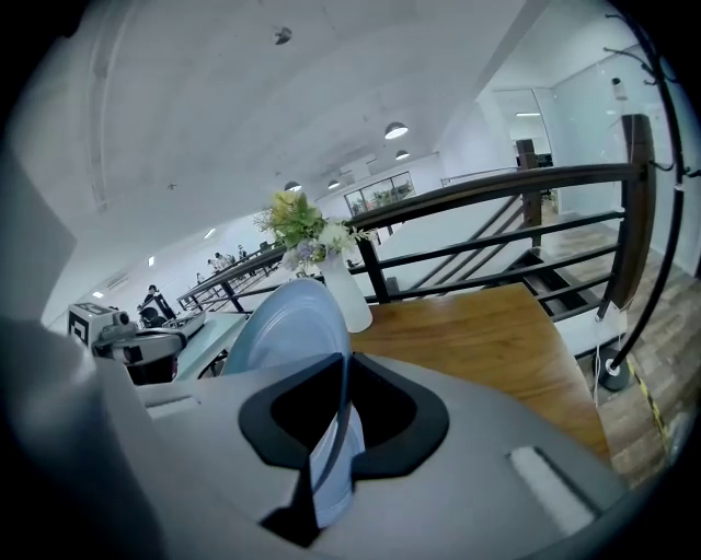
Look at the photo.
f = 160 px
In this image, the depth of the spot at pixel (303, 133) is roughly 345cm.
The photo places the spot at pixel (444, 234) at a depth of 186cm.
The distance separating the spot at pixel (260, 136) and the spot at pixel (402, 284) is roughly 438cm.
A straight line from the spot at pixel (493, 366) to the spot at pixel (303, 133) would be 521cm long.
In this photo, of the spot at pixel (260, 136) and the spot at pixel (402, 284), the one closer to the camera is the spot at pixel (402, 284).
